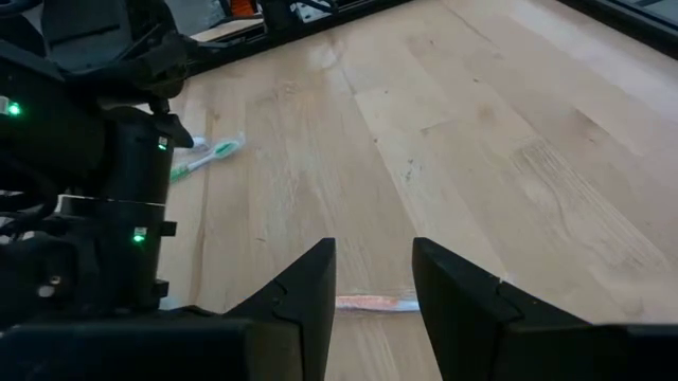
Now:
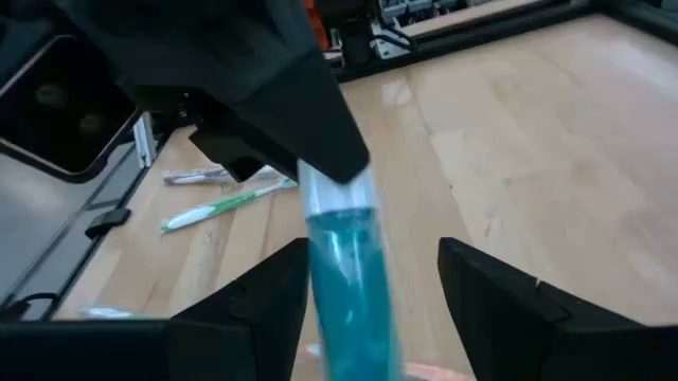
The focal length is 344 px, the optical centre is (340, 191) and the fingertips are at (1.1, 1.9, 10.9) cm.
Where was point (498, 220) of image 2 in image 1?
[417, 166]
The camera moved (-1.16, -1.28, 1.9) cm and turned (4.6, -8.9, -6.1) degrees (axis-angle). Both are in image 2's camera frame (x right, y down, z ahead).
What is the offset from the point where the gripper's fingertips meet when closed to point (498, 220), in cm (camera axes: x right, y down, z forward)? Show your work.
Match in image 1: (417, 166)
Lens distortion: small
With the camera's turn undone = (417, 166) rotated by (-4.6, 8.9, 6.1) degrees = (476, 205)
Shift in x = 476 - 498 = -22 px
Pixels from centre = 476 - 340 = 136 px
Depth = (focal length * move right - pixels from centre * move ahead) / shift = (344 * (-1.16) - 136 * 1.9) / (-22) = (-399.04 - 258.4) / (-22) = -657.44 / (-22) = 29.9 cm
Right of the camera = (x - centre x) * depth / focal length = (498 - 340) * 29.9 / 344 = 13.7 cm
Down from the camera = (y - centre y) * depth / focal length = (220 - 191) * 29.9 / 344 = 2.5 cm
Offset = (right, down, depth) - fingertips = (13.7, 2.5, 29.9) - (1.1, 1.9, 10.9) = (12.6, 0.6, 19.0) cm
Between the fingers? no
